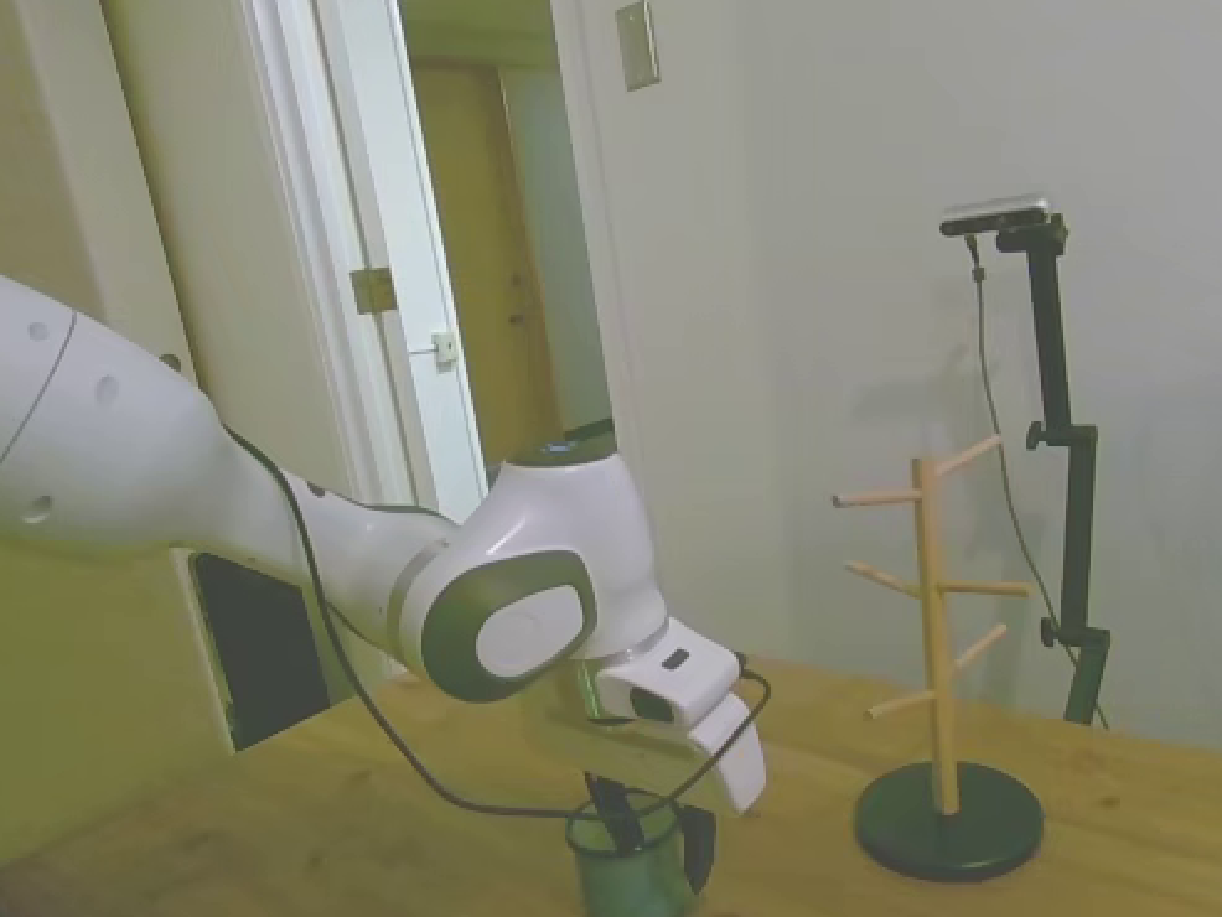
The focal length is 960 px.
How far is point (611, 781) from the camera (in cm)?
71.8
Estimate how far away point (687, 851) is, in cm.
69.6
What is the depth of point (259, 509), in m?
0.566
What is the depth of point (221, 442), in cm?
47.6
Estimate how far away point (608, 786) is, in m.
0.722
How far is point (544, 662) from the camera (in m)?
0.567
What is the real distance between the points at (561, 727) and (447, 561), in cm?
20.9
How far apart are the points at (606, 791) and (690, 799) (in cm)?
8.7
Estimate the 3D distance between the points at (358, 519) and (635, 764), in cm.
25.3
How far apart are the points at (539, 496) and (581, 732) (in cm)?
21.1
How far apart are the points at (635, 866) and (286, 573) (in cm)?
35.0
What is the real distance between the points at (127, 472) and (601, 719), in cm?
34.3
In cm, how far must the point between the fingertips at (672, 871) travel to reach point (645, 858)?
2.5
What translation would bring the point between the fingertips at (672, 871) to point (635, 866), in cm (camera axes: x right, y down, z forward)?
-2.9, -0.1, 0.8
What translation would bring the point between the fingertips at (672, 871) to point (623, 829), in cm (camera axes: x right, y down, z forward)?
-3.8, -3.4, -0.4
